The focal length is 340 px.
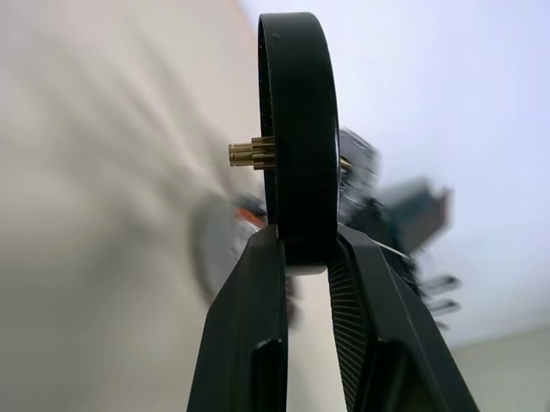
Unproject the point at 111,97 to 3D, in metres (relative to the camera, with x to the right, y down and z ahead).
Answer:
(-0.080, -0.059, 0.168)

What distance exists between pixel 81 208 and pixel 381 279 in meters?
0.113

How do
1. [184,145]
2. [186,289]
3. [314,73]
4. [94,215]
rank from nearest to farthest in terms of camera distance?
1. [314,73]
2. [94,215]
3. [186,289]
4. [184,145]

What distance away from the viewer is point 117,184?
0.493 ft

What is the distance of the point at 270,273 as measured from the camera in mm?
70

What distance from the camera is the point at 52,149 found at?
0.409 ft

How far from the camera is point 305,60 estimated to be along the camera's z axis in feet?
0.256

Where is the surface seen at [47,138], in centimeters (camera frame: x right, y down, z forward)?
(-8.3, -2.8, 12.4)

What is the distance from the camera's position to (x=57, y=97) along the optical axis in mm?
135

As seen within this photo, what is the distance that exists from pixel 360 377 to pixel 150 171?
0.490 ft

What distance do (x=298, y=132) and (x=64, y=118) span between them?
109 mm

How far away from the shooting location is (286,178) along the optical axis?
0.077 metres

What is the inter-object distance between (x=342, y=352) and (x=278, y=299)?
22mm

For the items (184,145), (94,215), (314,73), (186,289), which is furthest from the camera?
(184,145)

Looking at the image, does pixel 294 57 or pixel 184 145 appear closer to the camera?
pixel 294 57

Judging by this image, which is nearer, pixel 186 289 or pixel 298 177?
pixel 298 177

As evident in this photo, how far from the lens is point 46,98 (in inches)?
5.11

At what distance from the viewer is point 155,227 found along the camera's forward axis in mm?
166

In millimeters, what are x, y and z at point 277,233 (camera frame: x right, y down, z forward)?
(1, 5, 86)

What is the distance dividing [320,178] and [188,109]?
0.197 meters

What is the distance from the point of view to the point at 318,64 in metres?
0.078

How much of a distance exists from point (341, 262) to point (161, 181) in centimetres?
13.3
